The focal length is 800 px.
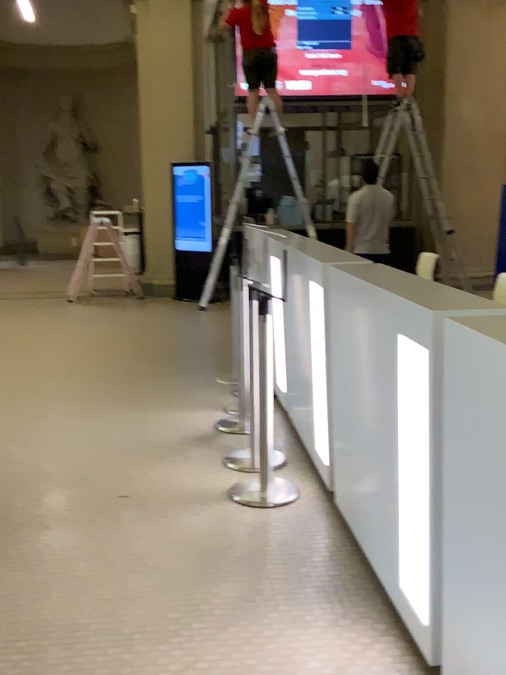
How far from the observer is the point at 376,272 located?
2.90 m

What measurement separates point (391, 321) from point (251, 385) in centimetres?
182

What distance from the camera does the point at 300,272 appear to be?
4.07m

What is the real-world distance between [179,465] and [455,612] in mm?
2356

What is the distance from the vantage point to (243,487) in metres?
4.03

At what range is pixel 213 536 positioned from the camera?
137 inches

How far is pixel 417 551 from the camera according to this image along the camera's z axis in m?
2.46

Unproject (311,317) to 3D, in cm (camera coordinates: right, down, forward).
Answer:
(29, -10, 392)

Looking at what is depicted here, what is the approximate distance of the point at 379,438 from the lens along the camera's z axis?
281 cm

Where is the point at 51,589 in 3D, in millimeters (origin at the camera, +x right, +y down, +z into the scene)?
(-760, 949, 3021)

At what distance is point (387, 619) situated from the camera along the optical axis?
281 cm

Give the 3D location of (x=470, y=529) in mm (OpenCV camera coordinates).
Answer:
(538, 474, 2002)

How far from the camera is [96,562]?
3232 millimetres

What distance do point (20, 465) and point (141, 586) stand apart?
5.07 feet

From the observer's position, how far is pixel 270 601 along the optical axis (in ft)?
9.67
